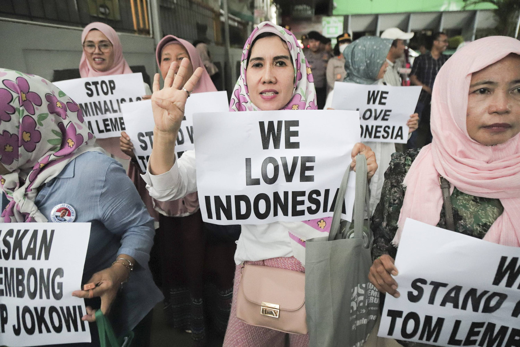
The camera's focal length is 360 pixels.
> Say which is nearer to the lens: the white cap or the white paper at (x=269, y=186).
white paper
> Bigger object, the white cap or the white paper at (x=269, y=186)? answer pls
white paper
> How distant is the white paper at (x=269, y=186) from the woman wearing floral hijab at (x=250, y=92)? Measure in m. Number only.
0.279
